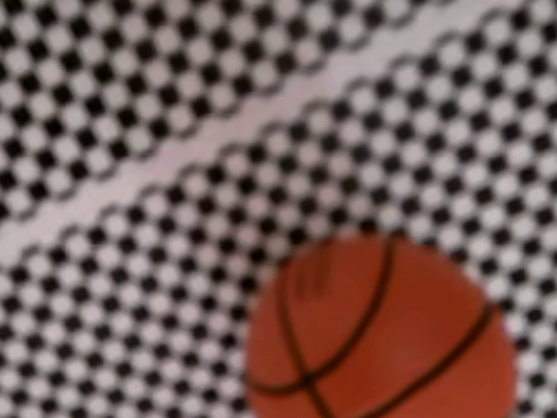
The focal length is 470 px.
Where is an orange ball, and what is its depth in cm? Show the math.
Pixel: (381, 368)
Opposite edges: (246, 363), (514, 378)
Size in the image = √((514 − 246)² + (378 − 363)²) = 268 px
Actual size ≈ 5.1 cm
Depth = focal length × actual size / size in the image = 470 × 5.1 / 268 = 8.9 cm
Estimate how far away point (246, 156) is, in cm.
13.0
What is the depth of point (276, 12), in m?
0.12
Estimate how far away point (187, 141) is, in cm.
12.9
